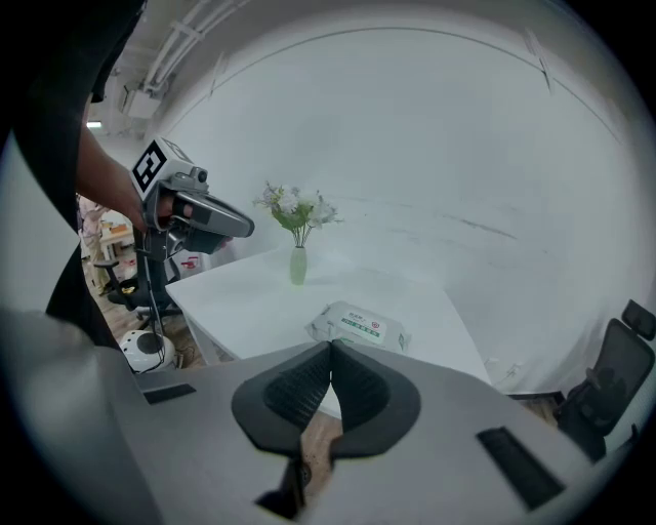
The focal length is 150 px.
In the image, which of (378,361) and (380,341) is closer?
(378,361)

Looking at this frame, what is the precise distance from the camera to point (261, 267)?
65.6 cm

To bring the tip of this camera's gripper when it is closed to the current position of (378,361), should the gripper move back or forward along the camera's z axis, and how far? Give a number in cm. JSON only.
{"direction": "back", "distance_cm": 2.7}

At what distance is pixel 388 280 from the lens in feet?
2.169

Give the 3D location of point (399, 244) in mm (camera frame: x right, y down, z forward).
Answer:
(319, -85, 674)

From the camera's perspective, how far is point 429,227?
603 mm

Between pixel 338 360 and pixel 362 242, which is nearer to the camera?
pixel 338 360

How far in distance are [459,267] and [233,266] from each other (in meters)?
1.031

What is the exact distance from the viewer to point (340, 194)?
713 mm

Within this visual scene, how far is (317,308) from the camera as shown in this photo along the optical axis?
440 mm

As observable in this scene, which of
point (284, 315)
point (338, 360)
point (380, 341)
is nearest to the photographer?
point (338, 360)

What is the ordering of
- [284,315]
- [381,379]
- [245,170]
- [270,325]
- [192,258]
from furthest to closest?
[192,258] → [245,170] → [284,315] → [270,325] → [381,379]

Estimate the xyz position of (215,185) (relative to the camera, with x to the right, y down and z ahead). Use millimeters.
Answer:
(-964, -661, 1059)

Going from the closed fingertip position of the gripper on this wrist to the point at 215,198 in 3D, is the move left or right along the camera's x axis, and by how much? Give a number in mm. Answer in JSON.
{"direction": "left", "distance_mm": 173}

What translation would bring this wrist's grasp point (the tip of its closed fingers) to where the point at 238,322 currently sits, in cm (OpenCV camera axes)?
(-21.8, 9.4, 23.1)

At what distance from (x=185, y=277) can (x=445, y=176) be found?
203.8 cm

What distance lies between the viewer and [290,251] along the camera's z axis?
888 mm

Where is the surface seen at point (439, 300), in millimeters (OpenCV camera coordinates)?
(432, 149, 529)

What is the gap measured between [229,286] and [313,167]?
26.69 inches

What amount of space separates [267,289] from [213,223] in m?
0.365

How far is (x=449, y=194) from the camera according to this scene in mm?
534

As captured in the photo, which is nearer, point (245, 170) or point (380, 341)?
point (380, 341)

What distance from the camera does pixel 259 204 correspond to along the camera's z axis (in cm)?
43.0

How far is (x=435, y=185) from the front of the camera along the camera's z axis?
54.7 cm

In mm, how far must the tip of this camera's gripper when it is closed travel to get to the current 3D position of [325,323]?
219

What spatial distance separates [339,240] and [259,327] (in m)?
0.561

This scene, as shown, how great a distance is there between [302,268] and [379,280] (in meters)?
0.337
